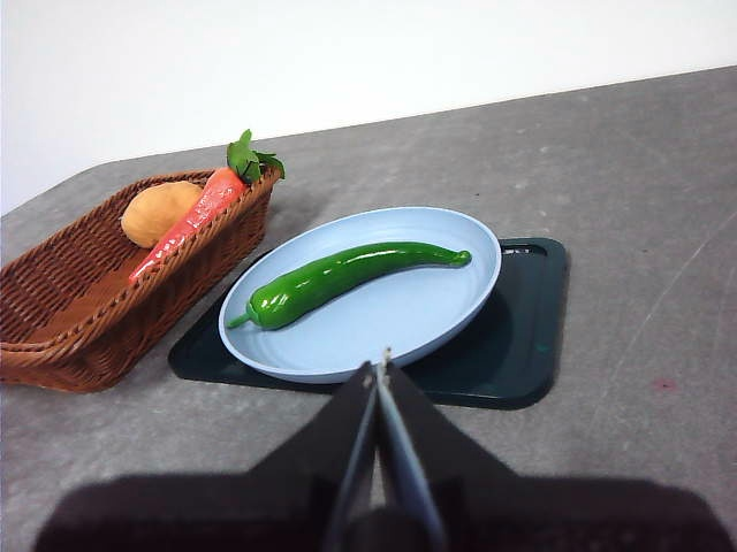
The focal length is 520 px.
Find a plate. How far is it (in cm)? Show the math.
Position in the image: (408, 311)
Edges: (219, 332), (500, 258)
Size in the image = sqrt((500 - 219)**2 + (332 - 258)**2) = 291 px
Actual size ~ 18.9 cm
Depth = focal length * actual size / size in the image = 520 * 18.9 / 291 = 33.8 cm
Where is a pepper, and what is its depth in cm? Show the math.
Position in the image: (305, 288)
Edges: (246, 311), (437, 246)
Size in the image = sqrt((437 - 246)**2 + (311 - 246)**2) = 202 px
Actual size ~ 14.5 cm
Depth = focal length * actual size / size in the image = 520 * 14.5 / 202 = 37.3 cm
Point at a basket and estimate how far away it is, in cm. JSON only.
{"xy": [77, 327], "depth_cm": 32.6}
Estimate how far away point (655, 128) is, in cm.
51.6
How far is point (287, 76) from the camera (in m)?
0.775
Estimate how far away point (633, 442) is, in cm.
24.0
